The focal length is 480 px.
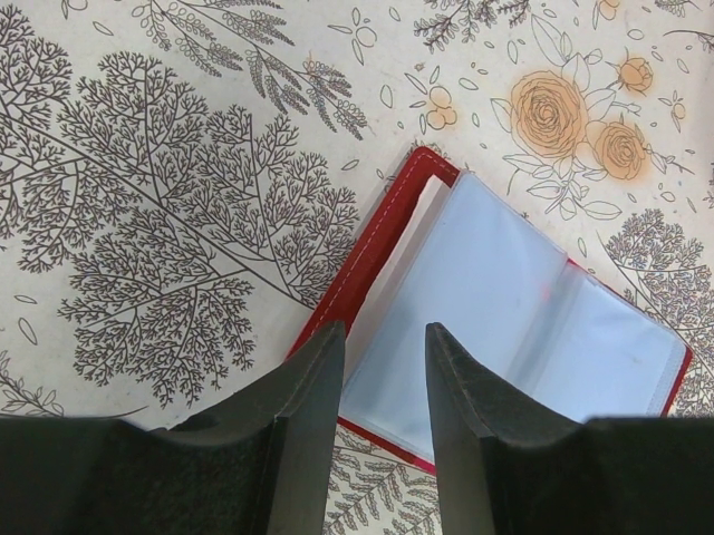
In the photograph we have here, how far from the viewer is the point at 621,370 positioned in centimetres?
18.9

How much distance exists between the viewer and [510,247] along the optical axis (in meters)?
0.177

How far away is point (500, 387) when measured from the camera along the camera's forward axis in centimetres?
9.2

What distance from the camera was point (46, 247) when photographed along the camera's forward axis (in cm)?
15.6

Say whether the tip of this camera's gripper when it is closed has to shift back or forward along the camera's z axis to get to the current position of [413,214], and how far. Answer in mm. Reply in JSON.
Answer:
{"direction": "forward", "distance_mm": 25}

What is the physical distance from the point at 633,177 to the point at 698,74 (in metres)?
0.072

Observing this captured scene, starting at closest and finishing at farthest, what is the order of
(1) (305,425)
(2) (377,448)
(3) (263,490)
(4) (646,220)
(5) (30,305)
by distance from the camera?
(3) (263,490), (1) (305,425), (5) (30,305), (2) (377,448), (4) (646,220)

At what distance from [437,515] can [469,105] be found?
6.41 inches

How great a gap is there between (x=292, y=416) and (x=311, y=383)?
18 mm

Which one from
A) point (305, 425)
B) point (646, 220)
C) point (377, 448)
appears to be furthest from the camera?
point (646, 220)

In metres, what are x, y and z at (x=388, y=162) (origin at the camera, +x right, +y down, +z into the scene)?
(0.013, -0.040, 0.184)

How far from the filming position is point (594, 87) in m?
0.210

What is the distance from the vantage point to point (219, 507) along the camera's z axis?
5.4 centimetres

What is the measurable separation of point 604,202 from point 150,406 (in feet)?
0.652

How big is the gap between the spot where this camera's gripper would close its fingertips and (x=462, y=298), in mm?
38

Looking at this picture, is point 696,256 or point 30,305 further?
point 696,256

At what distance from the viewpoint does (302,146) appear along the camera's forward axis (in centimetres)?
17.7

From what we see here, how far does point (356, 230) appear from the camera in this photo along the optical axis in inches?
7.07

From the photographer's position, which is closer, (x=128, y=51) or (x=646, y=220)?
(x=128, y=51)

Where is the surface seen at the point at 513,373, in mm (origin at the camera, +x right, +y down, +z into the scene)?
(60, 41, 180)

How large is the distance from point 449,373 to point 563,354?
10.7cm

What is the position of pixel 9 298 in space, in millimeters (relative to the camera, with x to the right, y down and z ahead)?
(-105, 9, 152)

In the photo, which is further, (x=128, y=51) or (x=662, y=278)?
(x=662, y=278)

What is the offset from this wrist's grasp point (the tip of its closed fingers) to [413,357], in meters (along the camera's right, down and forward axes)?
(0.011, 0.011, 0.016)

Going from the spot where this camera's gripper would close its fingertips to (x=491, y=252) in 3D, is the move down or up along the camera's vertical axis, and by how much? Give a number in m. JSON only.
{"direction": "up", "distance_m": 0.026}

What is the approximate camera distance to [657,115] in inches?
8.60

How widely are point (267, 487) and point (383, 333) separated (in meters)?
0.102
